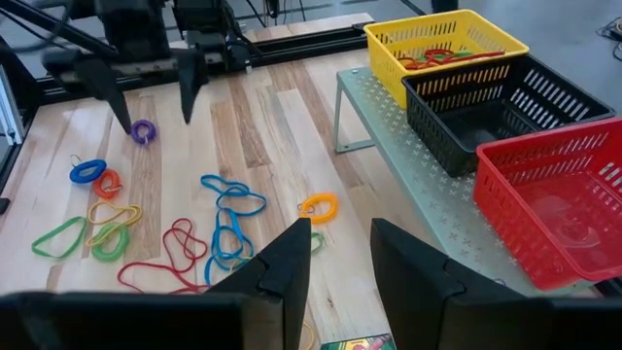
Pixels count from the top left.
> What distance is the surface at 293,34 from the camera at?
roughly 0.777 m
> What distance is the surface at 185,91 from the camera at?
roughly 0.348 m
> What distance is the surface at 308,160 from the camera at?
roughly 0.508 m
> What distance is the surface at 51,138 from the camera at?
roughly 0.554 m
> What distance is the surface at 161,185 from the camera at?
roughly 0.479 m
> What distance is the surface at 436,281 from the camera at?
roughly 0.063 m
